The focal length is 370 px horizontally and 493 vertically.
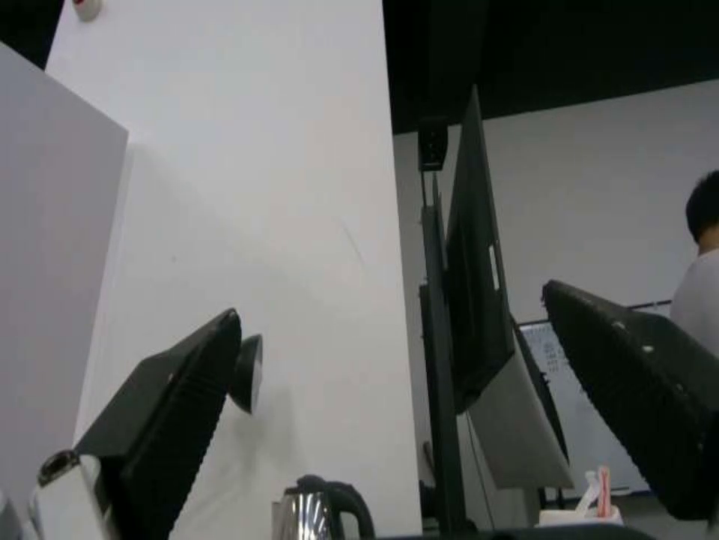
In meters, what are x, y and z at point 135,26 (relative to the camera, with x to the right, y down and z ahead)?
(-0.748, -0.625, 1.199)

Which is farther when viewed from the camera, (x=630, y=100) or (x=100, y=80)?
(x=630, y=100)

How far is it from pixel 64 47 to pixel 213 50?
0.561 m

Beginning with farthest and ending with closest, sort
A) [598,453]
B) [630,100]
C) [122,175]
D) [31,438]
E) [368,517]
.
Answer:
1. [630,100]
2. [598,453]
3. [122,175]
4. [31,438]
5. [368,517]

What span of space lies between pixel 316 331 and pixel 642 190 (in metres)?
3.119

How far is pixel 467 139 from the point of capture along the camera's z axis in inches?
36.57

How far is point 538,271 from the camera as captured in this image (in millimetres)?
2783

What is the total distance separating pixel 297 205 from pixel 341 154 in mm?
154

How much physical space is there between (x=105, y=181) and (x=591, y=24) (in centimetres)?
318.8

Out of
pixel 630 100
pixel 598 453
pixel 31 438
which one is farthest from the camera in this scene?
pixel 630 100

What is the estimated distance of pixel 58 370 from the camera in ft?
2.768

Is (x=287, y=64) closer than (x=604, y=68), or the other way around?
(x=287, y=64)

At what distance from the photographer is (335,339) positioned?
84.2 centimetres

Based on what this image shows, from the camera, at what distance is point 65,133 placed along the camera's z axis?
89.4cm

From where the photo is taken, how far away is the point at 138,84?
3.699 ft

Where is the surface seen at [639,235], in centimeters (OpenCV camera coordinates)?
(213.8, -22.7, 273.5)

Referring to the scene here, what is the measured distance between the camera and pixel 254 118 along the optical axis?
1.028 meters

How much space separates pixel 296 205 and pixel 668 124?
11.292 ft

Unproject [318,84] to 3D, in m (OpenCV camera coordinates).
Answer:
(-0.113, -0.406, 1.027)

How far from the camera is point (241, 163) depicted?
99.6cm

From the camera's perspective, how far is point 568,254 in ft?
9.116

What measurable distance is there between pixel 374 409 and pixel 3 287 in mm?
811

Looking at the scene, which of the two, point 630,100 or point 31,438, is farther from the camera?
point 630,100
